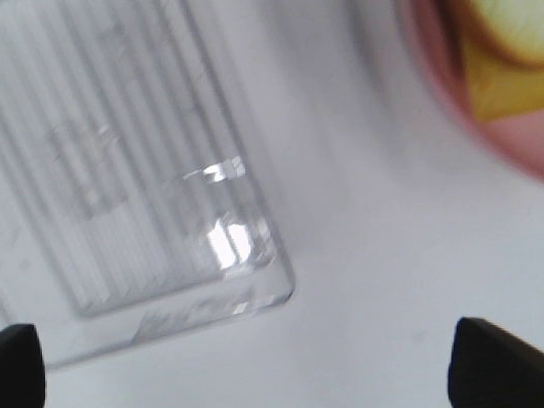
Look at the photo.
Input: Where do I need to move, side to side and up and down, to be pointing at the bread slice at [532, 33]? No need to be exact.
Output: Right by 0.13 meters, up by 0.07 meters.
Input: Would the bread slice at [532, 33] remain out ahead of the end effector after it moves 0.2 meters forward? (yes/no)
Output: No.
